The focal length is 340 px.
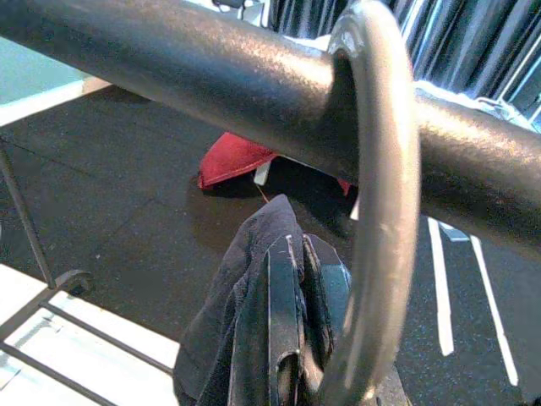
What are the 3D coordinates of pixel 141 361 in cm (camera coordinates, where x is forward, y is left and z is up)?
(84.9, 31.2, -39.9)

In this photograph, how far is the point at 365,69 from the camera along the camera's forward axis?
6.3 centimetres

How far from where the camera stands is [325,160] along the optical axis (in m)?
0.090

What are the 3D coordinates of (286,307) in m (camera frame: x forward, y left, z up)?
(0.071, -0.004, -0.022)

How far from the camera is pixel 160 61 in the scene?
0.325 ft

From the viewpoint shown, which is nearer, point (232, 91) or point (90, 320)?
point (232, 91)

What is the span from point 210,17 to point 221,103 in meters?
0.022

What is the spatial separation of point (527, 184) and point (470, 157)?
0.048ft

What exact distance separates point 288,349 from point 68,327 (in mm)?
1007

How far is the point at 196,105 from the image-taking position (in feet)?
0.338

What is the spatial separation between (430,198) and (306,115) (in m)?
0.038

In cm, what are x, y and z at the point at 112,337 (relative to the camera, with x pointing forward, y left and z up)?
(86.9, 39.2, -34.7)

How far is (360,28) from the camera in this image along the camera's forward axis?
0.065m

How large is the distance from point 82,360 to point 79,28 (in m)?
0.929

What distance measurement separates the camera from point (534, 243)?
0.284 ft

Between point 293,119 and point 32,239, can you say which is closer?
point 293,119

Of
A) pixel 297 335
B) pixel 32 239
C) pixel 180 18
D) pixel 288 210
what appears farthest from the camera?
pixel 32 239

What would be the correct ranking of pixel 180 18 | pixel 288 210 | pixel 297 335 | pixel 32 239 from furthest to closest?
1. pixel 32 239
2. pixel 288 210
3. pixel 180 18
4. pixel 297 335

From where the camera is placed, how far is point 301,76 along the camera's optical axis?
8.4cm

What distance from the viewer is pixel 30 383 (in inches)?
30.61

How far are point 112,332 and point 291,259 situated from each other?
3.160ft

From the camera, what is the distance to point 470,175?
83 millimetres

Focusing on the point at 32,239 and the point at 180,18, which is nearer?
the point at 180,18
